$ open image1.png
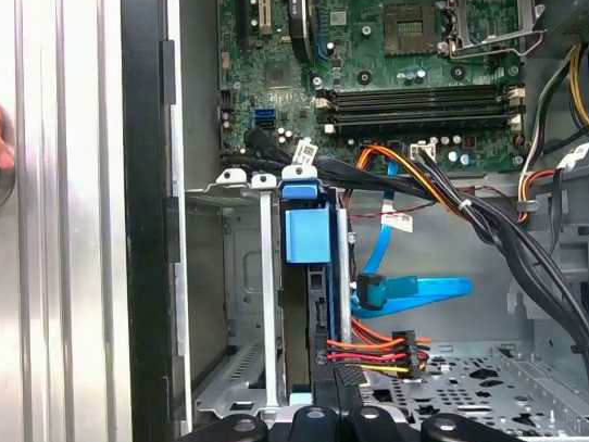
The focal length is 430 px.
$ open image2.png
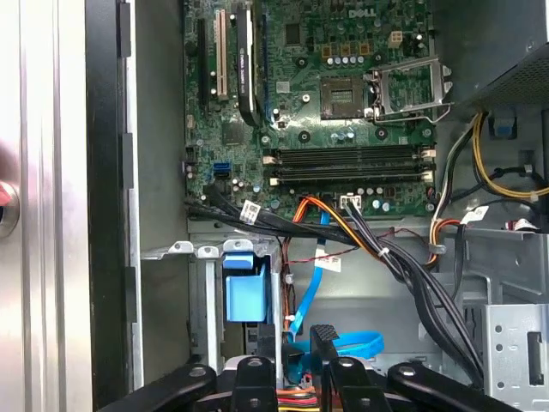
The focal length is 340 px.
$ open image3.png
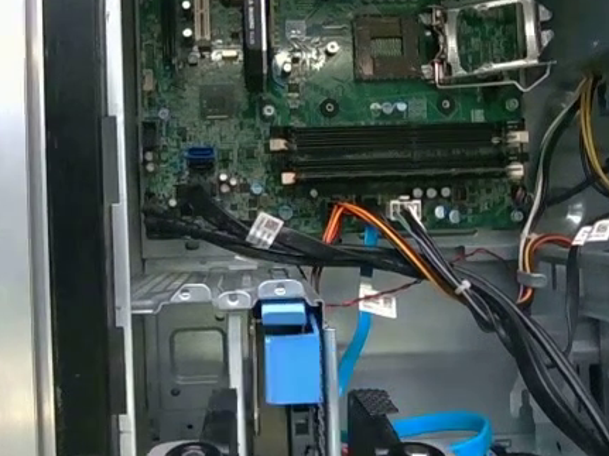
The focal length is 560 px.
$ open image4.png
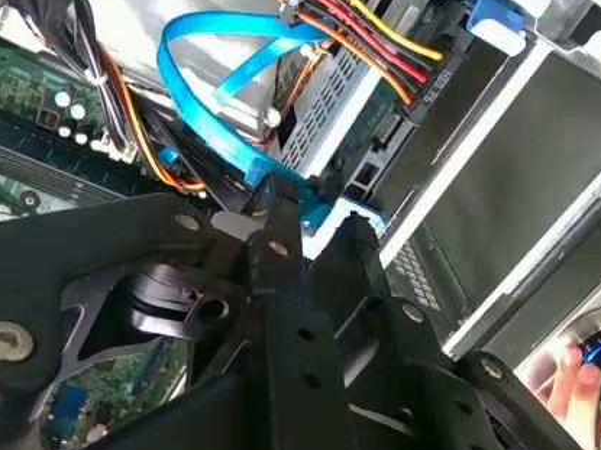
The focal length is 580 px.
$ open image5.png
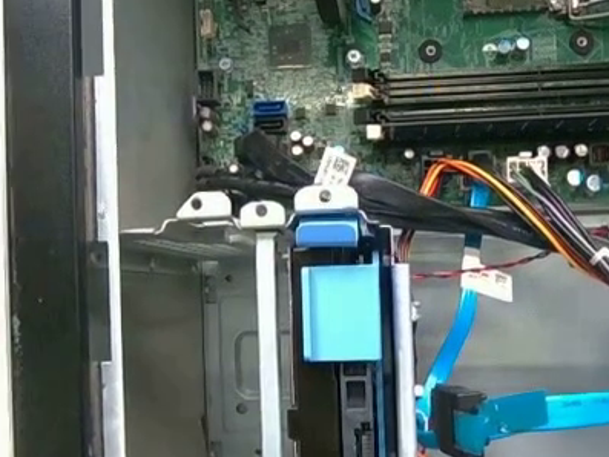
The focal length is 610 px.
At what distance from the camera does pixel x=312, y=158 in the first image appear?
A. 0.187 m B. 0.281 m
B. 0.281 m
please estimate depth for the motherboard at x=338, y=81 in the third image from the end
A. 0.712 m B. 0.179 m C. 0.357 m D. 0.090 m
C. 0.357 m
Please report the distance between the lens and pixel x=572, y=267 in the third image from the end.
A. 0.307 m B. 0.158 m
A. 0.307 m
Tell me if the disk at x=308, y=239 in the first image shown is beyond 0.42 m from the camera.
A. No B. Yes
A. No
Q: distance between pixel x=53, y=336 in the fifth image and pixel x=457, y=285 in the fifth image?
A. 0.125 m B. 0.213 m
B. 0.213 m
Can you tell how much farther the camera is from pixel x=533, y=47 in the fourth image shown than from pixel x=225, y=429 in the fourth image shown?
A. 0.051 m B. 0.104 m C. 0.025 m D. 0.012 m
B. 0.104 m
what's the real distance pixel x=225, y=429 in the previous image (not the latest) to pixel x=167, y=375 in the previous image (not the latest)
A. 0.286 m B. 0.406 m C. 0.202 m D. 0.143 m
A. 0.286 m
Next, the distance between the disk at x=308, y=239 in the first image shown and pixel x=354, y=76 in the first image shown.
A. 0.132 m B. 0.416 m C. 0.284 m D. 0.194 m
D. 0.194 m
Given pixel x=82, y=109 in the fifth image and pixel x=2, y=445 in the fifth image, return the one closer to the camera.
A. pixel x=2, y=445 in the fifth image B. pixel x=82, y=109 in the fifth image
B. pixel x=82, y=109 in the fifth image
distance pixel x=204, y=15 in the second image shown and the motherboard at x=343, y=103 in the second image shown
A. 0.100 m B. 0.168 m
B. 0.168 m
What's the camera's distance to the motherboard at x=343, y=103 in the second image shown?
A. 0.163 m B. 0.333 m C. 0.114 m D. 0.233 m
B. 0.333 m
